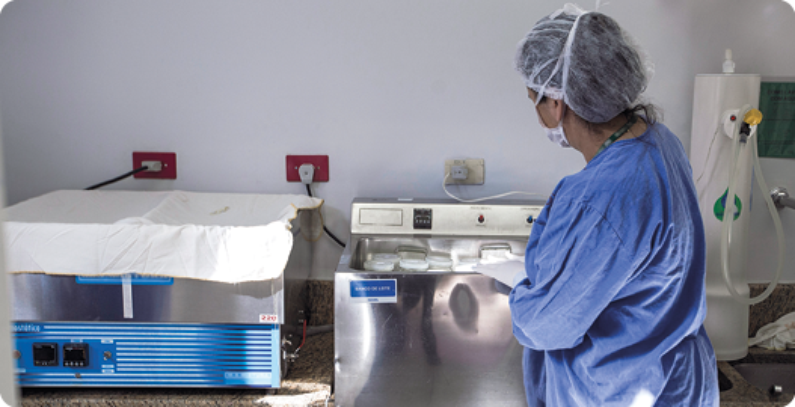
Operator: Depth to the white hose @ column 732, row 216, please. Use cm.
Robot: 167.8 centimeters.
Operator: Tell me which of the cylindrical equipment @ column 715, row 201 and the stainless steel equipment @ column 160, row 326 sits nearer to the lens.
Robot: The stainless steel equipment.
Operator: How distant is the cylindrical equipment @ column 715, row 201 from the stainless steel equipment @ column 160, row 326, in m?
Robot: 1.351 meters.
